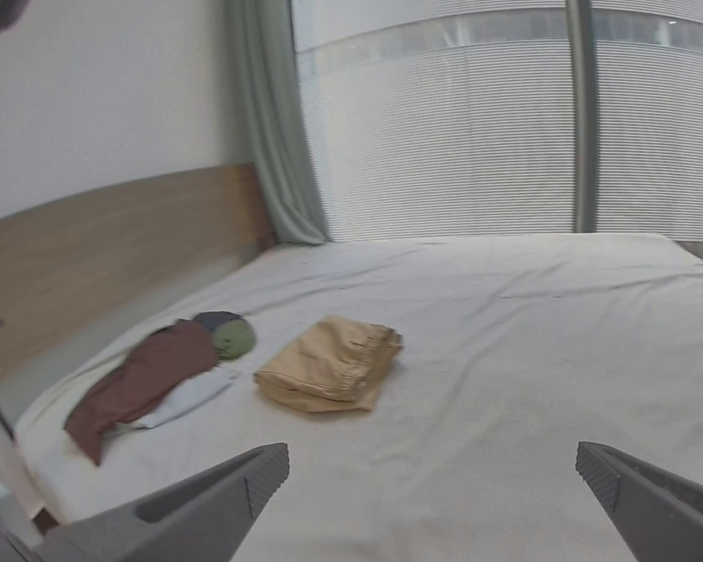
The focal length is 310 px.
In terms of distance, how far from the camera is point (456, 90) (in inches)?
49.45

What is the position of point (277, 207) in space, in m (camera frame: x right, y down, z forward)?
(-0.381, -0.371, 1.589)

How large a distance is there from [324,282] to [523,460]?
84.9cm

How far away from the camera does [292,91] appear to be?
4.625 ft

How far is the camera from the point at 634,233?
3.278 feet

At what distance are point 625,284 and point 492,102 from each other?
102.5cm

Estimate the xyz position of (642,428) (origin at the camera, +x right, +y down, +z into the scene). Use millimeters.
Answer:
(375, 200, 269)

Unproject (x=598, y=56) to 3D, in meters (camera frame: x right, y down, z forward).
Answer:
(0.963, -0.981, 0.857)

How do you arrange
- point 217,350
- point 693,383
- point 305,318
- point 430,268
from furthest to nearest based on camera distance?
point 430,268
point 305,318
point 217,350
point 693,383

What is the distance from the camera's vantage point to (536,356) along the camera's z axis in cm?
48.1

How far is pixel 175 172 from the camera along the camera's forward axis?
1228 mm

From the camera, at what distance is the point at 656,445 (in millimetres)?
236

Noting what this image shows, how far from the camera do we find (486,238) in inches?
50.15

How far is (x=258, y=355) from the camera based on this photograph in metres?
0.712

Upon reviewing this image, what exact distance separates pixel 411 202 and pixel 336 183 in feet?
1.364

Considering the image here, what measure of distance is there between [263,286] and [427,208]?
33.93 inches

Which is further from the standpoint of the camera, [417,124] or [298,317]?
[417,124]

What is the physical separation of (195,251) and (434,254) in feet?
3.280

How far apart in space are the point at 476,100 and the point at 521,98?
213 mm

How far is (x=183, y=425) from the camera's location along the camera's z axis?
53.0 centimetres

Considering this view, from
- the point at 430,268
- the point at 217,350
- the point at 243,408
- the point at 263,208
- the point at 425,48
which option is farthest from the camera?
the point at 263,208

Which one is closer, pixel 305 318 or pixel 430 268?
pixel 305 318

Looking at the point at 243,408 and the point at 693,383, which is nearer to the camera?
the point at 693,383
